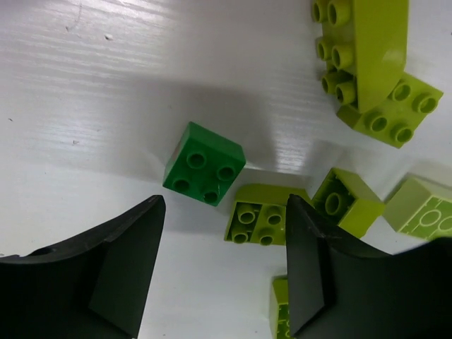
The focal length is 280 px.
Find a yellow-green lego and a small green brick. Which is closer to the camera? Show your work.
Yellow-green lego: pixel (258, 215), depth ≈ 15.8 cm
Small green brick: pixel (206, 162), depth ≈ 13.6 cm
Compare the depths: 13.6 < 15.8
Closer: small green brick
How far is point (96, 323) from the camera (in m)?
0.079
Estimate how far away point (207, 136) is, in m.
0.138
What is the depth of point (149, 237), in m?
0.124
